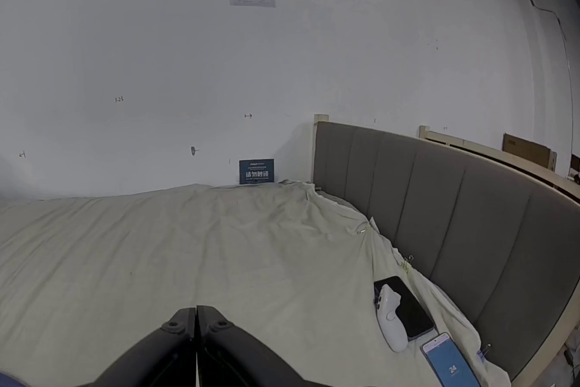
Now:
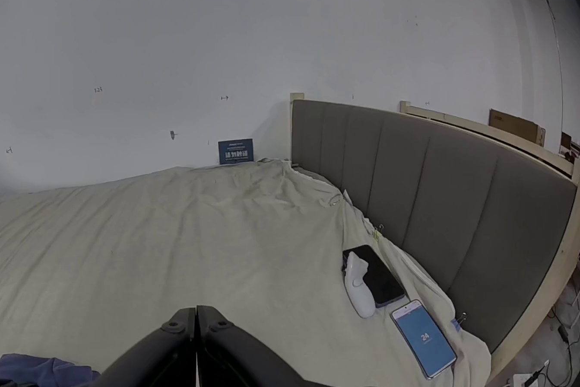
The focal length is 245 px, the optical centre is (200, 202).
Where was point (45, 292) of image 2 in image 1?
[57, 313]
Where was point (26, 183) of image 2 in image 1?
[37, 189]
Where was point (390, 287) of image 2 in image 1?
[420, 320]
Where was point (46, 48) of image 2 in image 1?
[67, 53]
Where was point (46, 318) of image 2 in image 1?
[58, 342]
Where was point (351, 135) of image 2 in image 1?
[381, 162]
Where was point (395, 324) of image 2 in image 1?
[425, 357]
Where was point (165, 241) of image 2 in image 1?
[188, 264]
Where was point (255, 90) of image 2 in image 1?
[279, 109]
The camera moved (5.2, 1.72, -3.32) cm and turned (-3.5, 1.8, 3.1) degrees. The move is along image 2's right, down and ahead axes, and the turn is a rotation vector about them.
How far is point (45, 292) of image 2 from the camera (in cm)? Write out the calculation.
Match in image 1: (57, 313)
Lens distortion: too large to triangulate
Estimated depth ≈ 47.1 cm
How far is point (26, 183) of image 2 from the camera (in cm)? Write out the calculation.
Match in image 1: (37, 189)
Lens distortion: too large to triangulate
Estimated depth ≈ 123.0 cm
